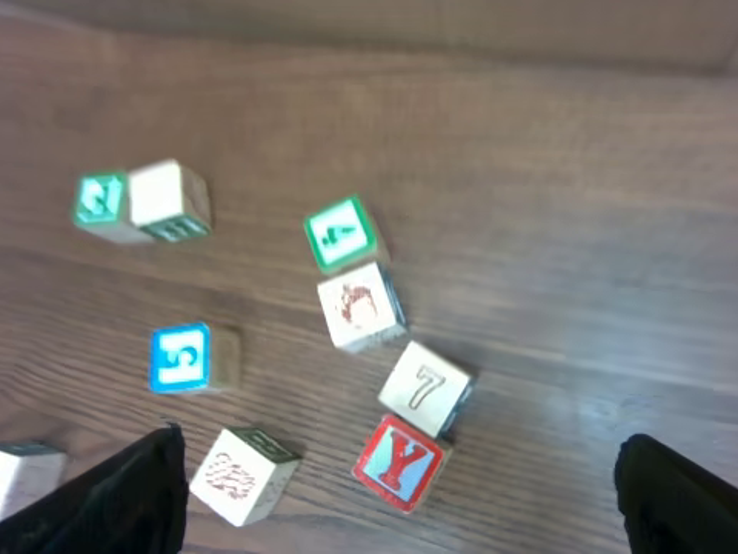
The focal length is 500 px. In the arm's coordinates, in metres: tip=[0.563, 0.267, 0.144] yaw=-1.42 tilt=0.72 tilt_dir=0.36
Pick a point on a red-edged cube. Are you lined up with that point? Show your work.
Red-edged cube: at (403, 459)
Spot straight below the gripper: (468, 434)
Gap right in the picture ≈ -0.025 m
Gap up in the picture ≈ -0.008 m
Picture right, in the arm's axes = (cos(yaw), sin(yaw)) = (cos(-1.42), sin(-1.42)) = (0.150, -0.989)
Picture up, in the arm's axes = (-sin(yaw), cos(yaw)) = (0.989, 0.150)
Move = gap right × picture right + gap up × picture up = -0.025 × (0.150, -0.989) + (-0.008) × (0.989, 0.150) = (-0.012, 0.024) m
Target = tip + move = (0.563, 0.267) + (-0.012, 0.024) = (0.551, 0.291) m
Length of the move = √((-0.012)² + 0.024²) = 0.027 m
Lined up (within 0.02 m)? 0.027 ≥ 0.02, so no
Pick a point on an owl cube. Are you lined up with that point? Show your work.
Owl cube: at (194, 363)
Spot straight below the gripper: (468, 434)
Gap right in the picture ≈ -0.127 m
Gap up in the picture ≈ 0.030 m
Picture right, in the arm's axes = (cos(yaw), sin(yaw)) = (cos(-1.42), sin(-1.42)) = (0.150, -0.989)
Picture up, in the arm's axes = (-sin(yaw), cos(yaw)) = (0.989, 0.150)
Move = gap right × picture right + gap up × picture up = -0.127 × (0.150, -0.989) + 0.030 × (0.989, 0.150) = (0.011, 0.130) m
Target = tip + move = (0.563, 0.267) + (0.011, 0.130) = (0.574, 0.397) m
Length of the move = √(0.011² + 0.130²) = 0.130 m
Lined up (within 0.02 m)? 0.130 ≥ 0.02, so no
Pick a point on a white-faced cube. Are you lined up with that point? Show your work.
White-faced cube: at (249, 467)
Spot straight below the gripper: (468, 434)
Gap right in the picture ≈ -0.093 m
Gap up in the picture ≈ -0.014 m
Picture right, in the arm's axes = (cos(yaw), sin(yaw)) = (cos(-1.42), sin(-1.42)) = (0.150, -0.989)
Picture up, in the arm's axes = (-sin(yaw), cos(yaw)) = (0.989, 0.150)
Move = gap right × picture right + gap up × picture up = -0.093 × (0.150, -0.989) + (-0.014) × (0.989, 0.150) = (-0.028, 0.090) m
Target = tip + move = (0.563, 0.267) + (-0.028, 0.090) = (0.535, 0.357) m
Length of the move = √((-0.028)² + 0.090²) = 0.094 m
Lined up (within 0.02 m)? 0.094 ≥ 0.02, so no
